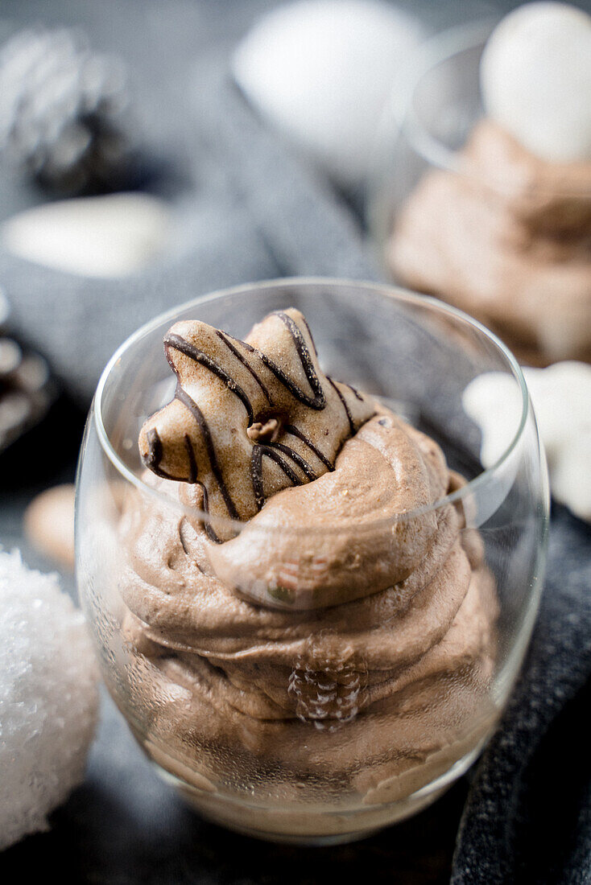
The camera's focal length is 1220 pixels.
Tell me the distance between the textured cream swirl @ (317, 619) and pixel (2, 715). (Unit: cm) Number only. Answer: 6.6
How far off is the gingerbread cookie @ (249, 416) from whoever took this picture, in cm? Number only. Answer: 21.5
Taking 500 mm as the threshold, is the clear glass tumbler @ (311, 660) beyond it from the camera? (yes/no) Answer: no
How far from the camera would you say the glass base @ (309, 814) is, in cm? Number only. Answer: 21.6
